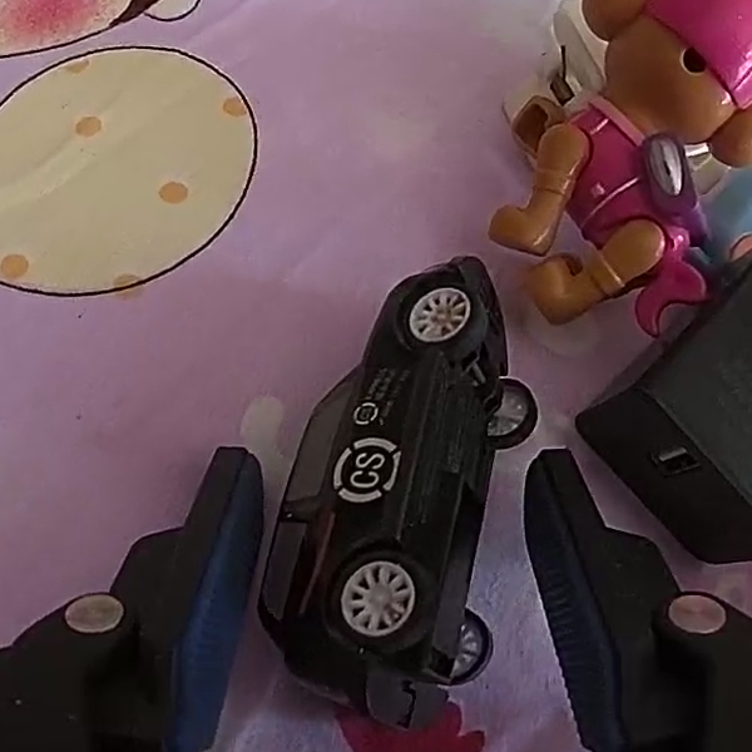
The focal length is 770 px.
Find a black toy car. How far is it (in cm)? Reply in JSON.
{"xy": [366, 614], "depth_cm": 9.1}
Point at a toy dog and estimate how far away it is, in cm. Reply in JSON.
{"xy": [701, 43], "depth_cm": 12.7}
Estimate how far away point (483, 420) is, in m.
0.111
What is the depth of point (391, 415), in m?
0.106
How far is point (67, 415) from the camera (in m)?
0.118
